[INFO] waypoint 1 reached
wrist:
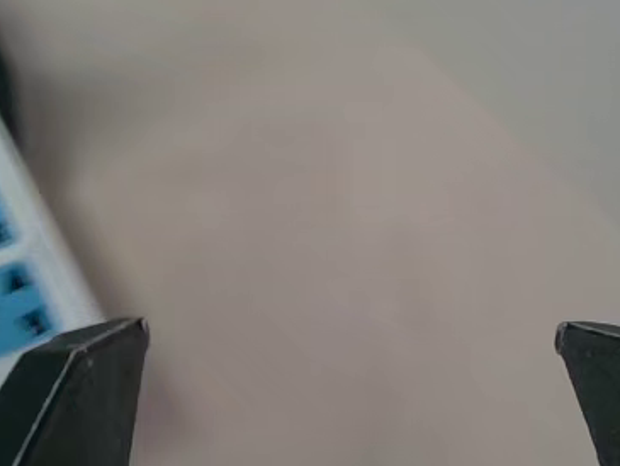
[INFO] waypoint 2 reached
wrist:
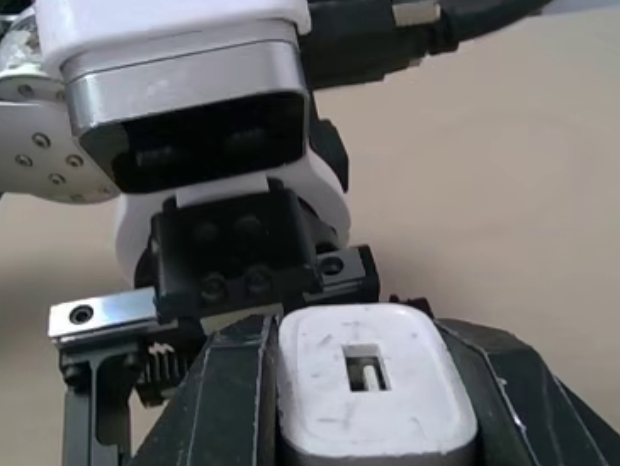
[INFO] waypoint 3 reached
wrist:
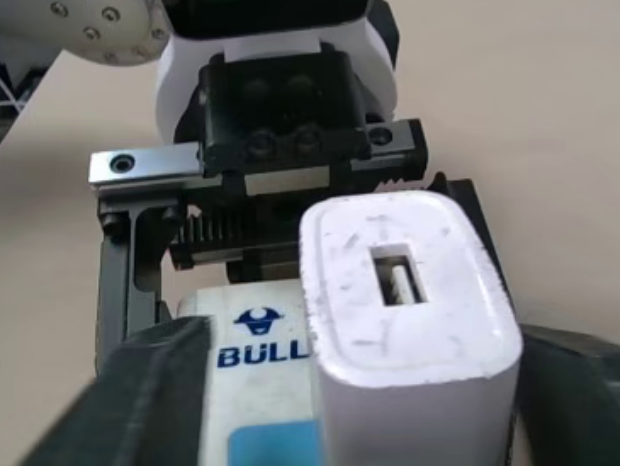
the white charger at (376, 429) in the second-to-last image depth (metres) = 0.071
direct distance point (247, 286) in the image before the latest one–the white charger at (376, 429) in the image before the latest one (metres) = 0.081
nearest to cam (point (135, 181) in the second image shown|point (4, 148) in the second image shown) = point (135, 181) in the second image shown
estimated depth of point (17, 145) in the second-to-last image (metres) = 0.230
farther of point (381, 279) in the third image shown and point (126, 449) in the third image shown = point (381, 279) in the third image shown
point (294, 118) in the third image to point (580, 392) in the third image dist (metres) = 0.089
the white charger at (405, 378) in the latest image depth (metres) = 0.076
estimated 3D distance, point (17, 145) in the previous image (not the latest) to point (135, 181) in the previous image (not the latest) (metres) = 0.112
